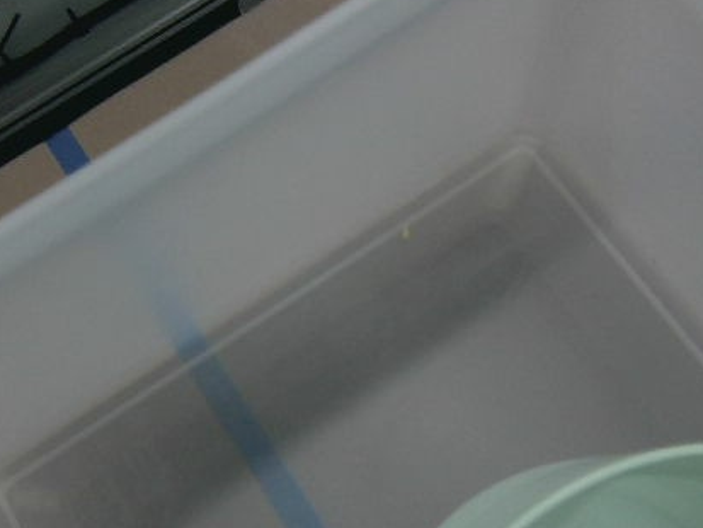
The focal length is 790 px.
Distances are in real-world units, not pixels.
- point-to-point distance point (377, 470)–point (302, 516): 0.027 m.
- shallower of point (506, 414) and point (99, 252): Point (99, 252).
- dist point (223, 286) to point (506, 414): 0.096 m.
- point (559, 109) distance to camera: 0.256 m.
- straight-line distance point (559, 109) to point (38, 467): 0.200 m.
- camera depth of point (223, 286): 0.240 m.
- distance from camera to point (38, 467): 0.244 m.
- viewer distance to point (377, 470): 0.240 m.
